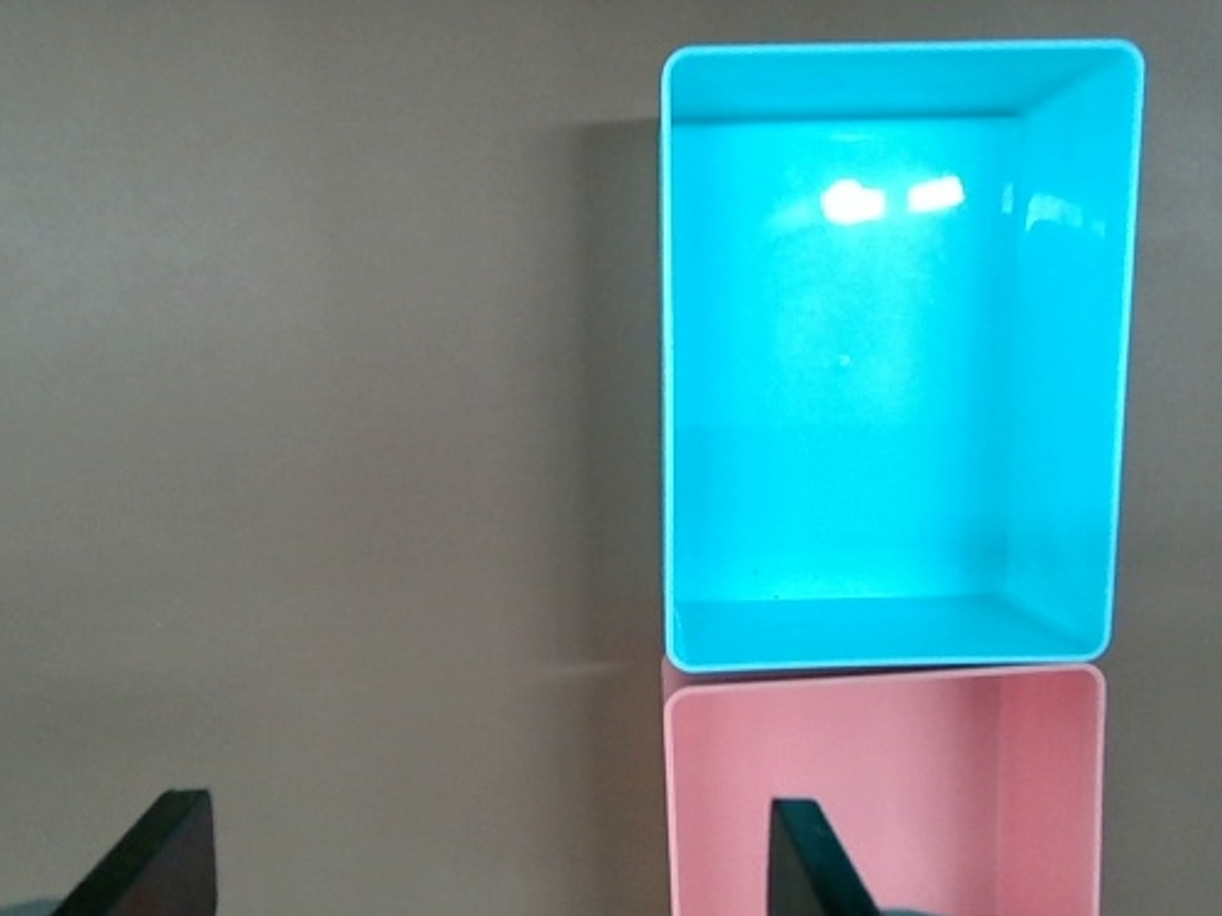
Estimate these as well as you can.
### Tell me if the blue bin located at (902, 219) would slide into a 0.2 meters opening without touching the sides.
no

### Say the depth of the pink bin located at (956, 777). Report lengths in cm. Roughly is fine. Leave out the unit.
62

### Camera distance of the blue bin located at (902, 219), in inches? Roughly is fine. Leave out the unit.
23

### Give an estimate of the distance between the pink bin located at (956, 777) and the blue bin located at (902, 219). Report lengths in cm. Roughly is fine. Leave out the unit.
36

